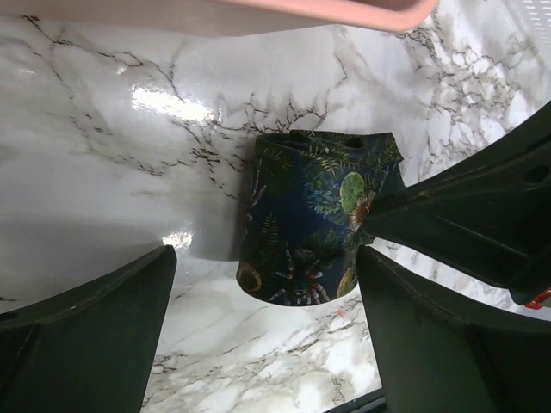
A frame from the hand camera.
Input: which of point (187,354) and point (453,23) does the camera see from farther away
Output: point (453,23)
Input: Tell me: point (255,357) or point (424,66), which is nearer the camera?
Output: point (255,357)
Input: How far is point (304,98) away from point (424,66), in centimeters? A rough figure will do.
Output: 13
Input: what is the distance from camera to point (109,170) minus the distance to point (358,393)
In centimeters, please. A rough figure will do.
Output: -18
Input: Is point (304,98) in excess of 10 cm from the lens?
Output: yes
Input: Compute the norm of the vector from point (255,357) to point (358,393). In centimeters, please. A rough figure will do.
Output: 16
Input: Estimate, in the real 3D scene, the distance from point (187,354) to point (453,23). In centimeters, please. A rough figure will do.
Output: 31
